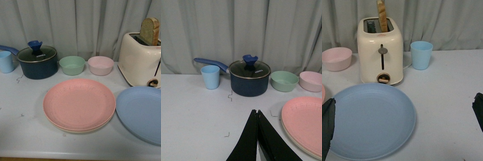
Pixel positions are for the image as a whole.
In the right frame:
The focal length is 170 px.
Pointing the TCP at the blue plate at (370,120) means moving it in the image down.
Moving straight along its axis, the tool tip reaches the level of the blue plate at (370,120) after 8.1 inches.
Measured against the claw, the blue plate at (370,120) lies left.
